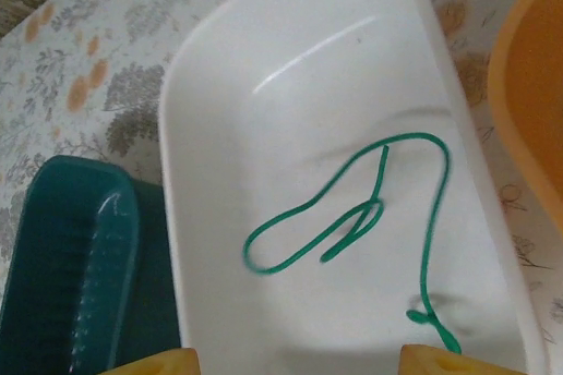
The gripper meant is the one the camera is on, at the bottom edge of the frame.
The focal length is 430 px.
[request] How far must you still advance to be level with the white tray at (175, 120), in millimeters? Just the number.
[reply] 186
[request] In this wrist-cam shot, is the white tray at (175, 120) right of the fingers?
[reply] nope
